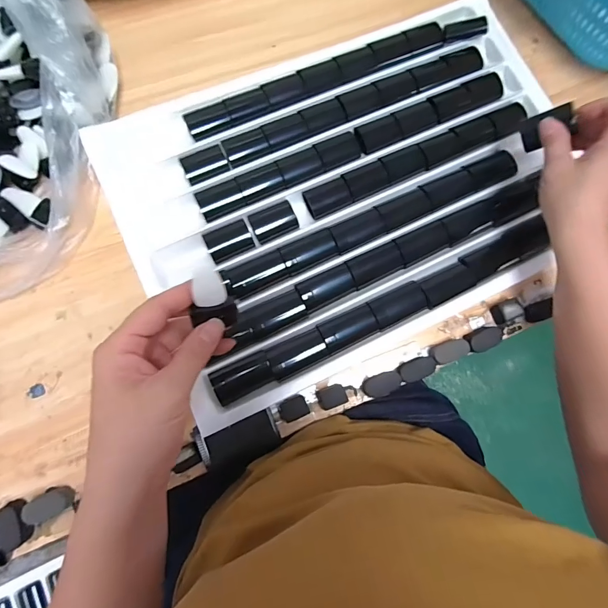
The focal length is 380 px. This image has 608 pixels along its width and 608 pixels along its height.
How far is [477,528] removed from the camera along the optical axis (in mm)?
195

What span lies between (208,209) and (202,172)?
0.04 m

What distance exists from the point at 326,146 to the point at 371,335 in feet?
0.69

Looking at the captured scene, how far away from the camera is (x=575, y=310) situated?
340 millimetres

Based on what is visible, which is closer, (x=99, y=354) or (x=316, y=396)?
(x=99, y=354)

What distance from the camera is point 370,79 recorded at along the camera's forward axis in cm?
43.3

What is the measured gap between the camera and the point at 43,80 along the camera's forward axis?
1.116 feet

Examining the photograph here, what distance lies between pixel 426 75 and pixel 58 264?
0.46 m

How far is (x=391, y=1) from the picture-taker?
1.643 ft

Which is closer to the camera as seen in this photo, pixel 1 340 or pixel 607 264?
pixel 607 264

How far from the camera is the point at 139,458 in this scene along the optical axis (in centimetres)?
23.3

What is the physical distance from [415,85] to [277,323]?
0.32 meters

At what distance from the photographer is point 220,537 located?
0.984 feet

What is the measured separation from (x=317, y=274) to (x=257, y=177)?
123 mm

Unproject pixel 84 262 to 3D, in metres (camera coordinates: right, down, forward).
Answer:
(-0.228, -0.044, 0.398)

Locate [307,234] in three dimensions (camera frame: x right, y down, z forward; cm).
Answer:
(0.3, -7.3, 40.1)

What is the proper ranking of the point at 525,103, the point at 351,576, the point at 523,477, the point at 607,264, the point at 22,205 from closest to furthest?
the point at 351,576 → the point at 607,264 → the point at 22,205 → the point at 525,103 → the point at 523,477

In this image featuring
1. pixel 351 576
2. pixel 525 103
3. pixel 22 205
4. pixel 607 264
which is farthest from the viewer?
pixel 525 103

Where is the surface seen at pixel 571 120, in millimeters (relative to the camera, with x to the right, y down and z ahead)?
(255, -176, 358)

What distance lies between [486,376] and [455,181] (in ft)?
2.77

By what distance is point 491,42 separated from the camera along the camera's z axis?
45.7 centimetres

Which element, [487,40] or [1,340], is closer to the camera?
[1,340]

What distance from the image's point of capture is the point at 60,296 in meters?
0.39
